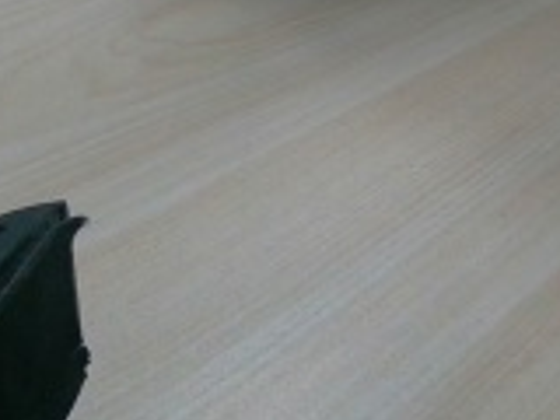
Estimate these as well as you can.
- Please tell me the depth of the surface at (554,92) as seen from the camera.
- 25.8 centimeters.
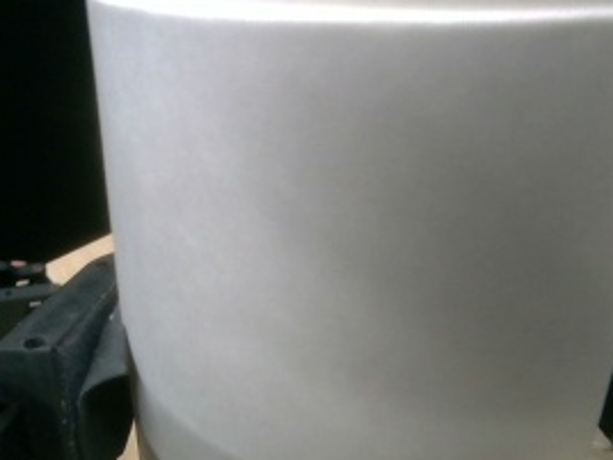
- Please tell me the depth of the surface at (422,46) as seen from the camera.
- 3.9 centimeters.
